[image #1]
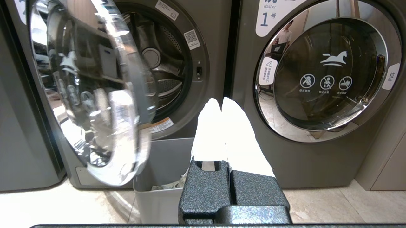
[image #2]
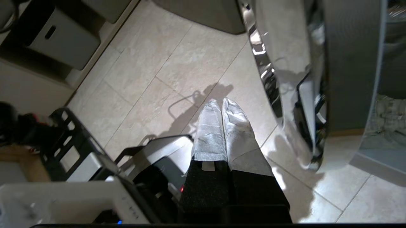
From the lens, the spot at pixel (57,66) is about 1425 mm away.
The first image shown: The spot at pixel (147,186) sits 859 mm from the camera.
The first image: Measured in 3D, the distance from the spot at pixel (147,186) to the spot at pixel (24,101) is 563 mm.
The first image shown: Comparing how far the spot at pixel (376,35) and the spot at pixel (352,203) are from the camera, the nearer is the spot at pixel (376,35).
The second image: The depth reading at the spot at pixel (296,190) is 720 mm.
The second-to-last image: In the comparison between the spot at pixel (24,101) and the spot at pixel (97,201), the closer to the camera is the spot at pixel (24,101).
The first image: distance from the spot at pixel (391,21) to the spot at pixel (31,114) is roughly 1327 mm
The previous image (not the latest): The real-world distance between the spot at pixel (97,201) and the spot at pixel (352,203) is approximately 1172 mm.
